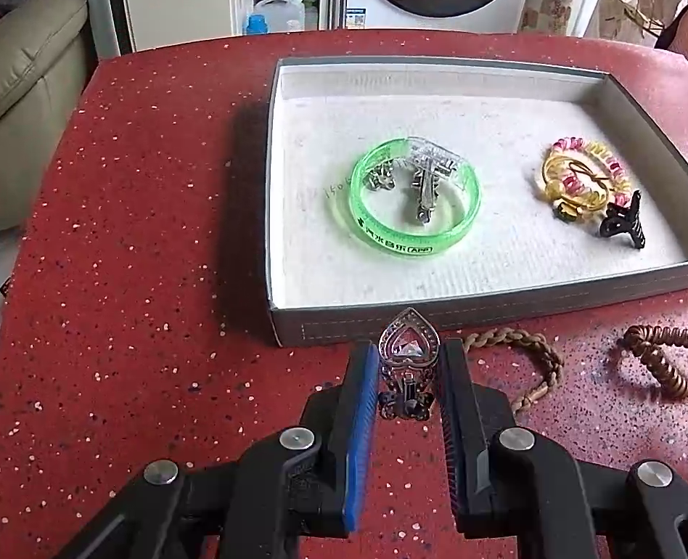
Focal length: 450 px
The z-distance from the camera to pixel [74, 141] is 304 mm.
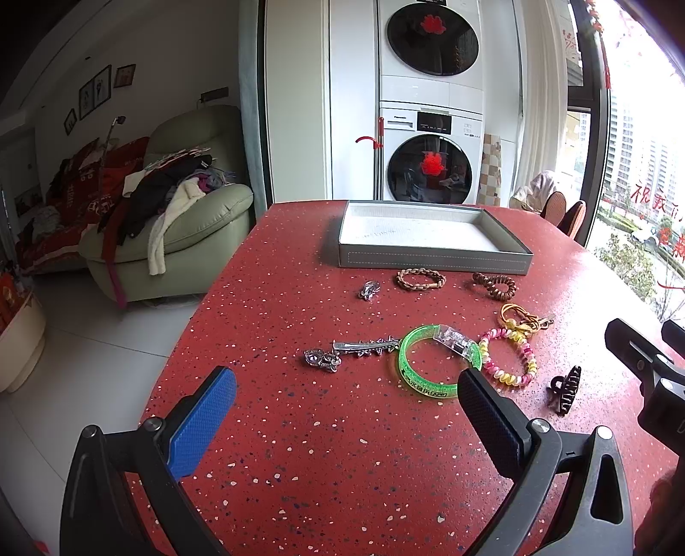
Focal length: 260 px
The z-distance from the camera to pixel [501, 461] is 63 mm.
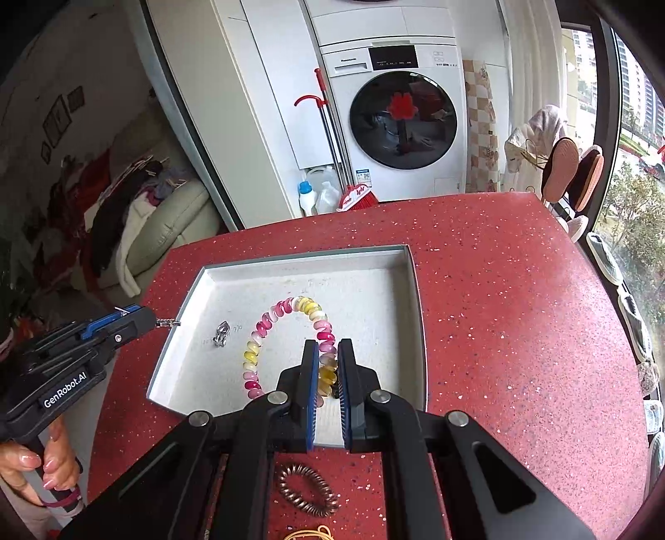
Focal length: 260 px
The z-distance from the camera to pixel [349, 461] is 179 mm.
